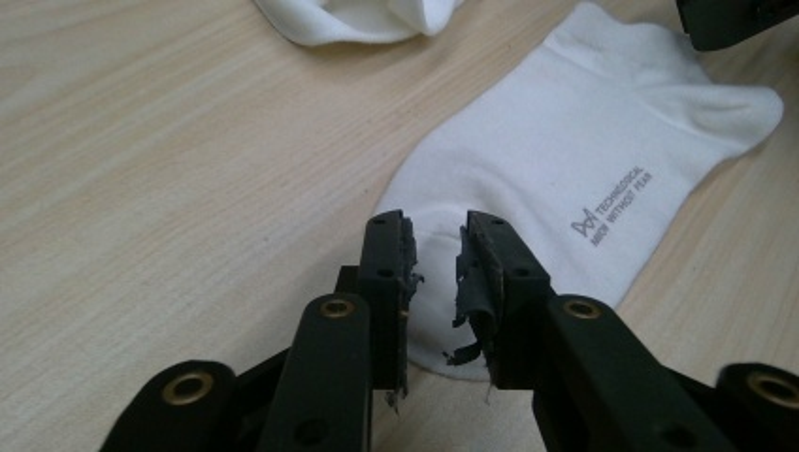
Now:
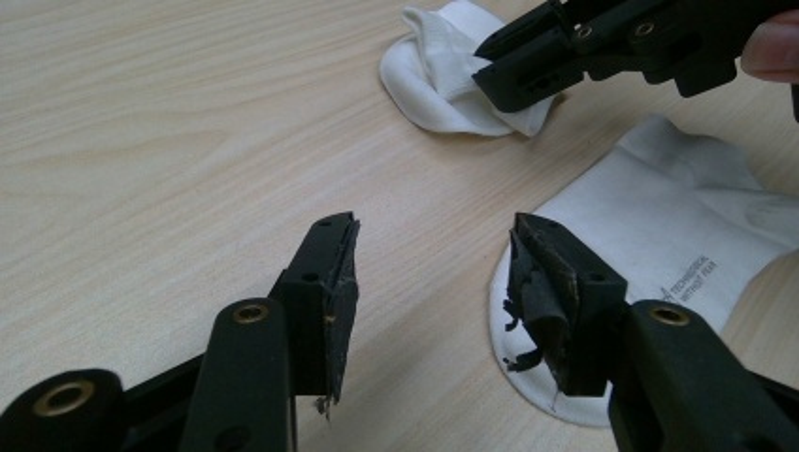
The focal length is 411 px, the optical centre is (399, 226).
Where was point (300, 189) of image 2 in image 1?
[133, 129]
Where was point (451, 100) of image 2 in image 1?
[326, 5]
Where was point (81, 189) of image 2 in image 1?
out of view
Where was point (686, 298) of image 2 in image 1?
[614, 218]
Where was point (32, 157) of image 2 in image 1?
out of view
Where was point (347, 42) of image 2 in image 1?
out of view
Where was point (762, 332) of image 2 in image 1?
[700, 248]
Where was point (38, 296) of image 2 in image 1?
out of view
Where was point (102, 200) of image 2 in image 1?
out of view
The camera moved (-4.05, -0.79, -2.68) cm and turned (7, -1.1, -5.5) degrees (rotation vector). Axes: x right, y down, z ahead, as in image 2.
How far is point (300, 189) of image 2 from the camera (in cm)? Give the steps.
Same point in image 1: (133, 129)
Lens distortion: small
With the camera's turn undone = (133, 129) rotated by (-7, 1.1, 5.5) degrees = (158, 158)
Disparity in x = 158 - 300 = -142 px
Pixels from centre = 158 - 399 = -241 px
Depth = (focal length * move right - pixels from centre * move ahead) / disparity = (411 * (-4.05) - (-241) * (-2.68)) / (-142) = (-1664.55 - 645.88) / (-142) = -2310.43 / (-142) = 16.3 cm
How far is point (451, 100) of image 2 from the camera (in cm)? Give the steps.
Same point in image 1: (326, 5)
Lens distortion: small
With the camera's turn undone = (326, 5) rotated by (-7, 1.1, 5.5) degrees = (356, 61)
Disparity in x = 356 - 451 = -95 px
Pixels from centre = 356 - 399 = -43 px
Depth = (focal length * move right - pixels from centre * move ahead) / disparity = (411 * (-4.05) - (-43) * (-2.68)) / (-95) = (-1664.55 - 115.24) / (-95) = -1779.79 / (-95) = 18.7 cm
